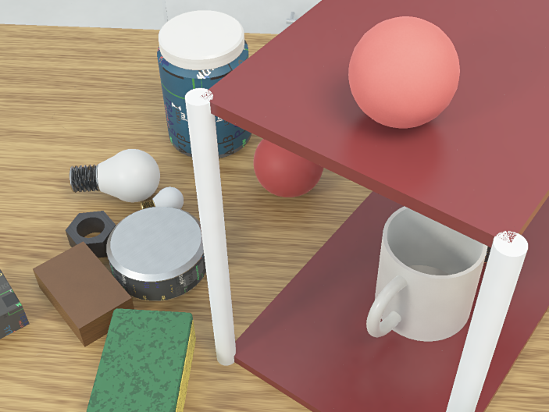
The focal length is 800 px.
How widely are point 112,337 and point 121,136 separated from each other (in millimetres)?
278

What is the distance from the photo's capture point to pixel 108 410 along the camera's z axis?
56.3cm

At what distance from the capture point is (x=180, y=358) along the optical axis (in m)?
0.593

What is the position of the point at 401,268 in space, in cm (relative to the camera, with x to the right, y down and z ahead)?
(9.3, 4.6, 58.5)

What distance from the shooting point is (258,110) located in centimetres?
43.7

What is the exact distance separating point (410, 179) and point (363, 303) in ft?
0.912

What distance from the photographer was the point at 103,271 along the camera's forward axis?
0.665 m

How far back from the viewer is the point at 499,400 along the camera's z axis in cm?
60.3

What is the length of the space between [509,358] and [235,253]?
248 mm

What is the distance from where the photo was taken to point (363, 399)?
1.957ft

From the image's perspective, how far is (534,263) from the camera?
686 millimetres

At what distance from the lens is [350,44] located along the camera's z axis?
1.573 ft

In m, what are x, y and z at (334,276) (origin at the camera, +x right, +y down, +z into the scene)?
(0.051, 0.060, 0.679)

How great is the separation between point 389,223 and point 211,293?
15.0 cm
